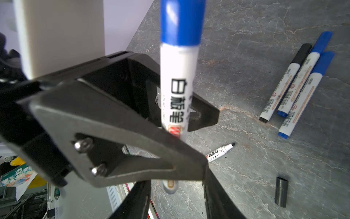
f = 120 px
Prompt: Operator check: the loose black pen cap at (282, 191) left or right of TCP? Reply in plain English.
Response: I'd say right.

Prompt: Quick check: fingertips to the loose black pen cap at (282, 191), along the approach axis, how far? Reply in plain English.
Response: Roughly 4.2 cm.

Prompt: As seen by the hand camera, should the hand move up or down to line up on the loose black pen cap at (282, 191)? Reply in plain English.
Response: Camera frame says down.

